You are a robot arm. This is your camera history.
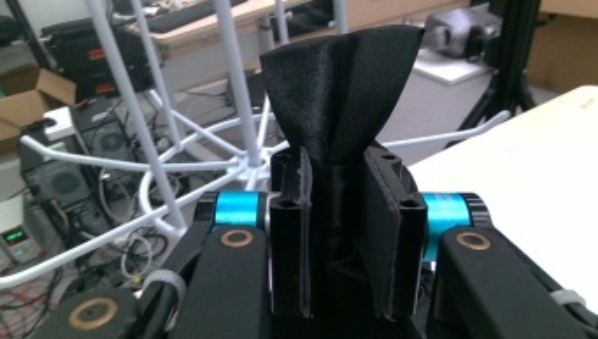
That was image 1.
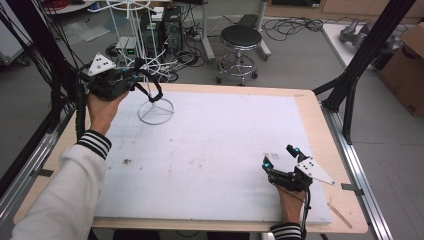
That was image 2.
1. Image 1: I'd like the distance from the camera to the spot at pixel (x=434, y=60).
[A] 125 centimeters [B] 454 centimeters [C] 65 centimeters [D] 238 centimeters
[D] 238 centimeters
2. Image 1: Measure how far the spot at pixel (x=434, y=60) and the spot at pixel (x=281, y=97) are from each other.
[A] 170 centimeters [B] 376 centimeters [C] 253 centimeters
[C] 253 centimeters
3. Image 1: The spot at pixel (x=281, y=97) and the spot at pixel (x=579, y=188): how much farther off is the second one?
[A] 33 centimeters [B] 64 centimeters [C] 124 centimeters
[A] 33 centimeters
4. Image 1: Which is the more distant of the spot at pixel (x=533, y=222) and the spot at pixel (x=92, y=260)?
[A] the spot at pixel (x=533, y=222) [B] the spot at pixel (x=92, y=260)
[B] the spot at pixel (x=92, y=260)
